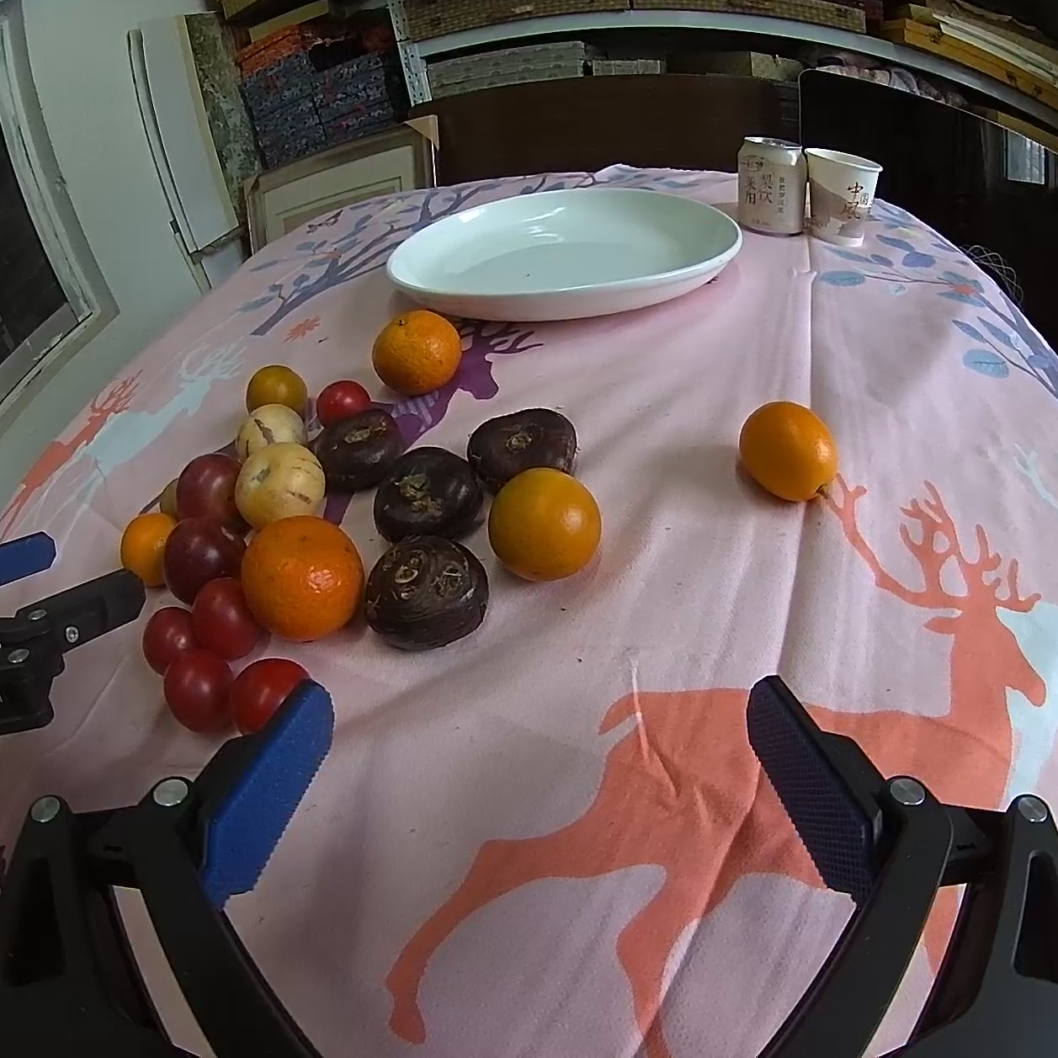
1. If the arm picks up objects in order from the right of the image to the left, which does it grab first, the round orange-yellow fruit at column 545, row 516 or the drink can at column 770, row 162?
The drink can.
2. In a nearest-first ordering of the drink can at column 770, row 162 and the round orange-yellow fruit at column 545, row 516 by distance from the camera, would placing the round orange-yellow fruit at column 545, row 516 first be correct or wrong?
Correct.
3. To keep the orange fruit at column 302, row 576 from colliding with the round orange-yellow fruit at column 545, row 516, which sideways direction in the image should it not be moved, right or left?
Right.
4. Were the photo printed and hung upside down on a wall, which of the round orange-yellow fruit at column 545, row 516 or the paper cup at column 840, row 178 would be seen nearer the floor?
The paper cup.
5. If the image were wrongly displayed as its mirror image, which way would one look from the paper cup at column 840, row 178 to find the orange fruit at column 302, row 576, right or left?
Right.
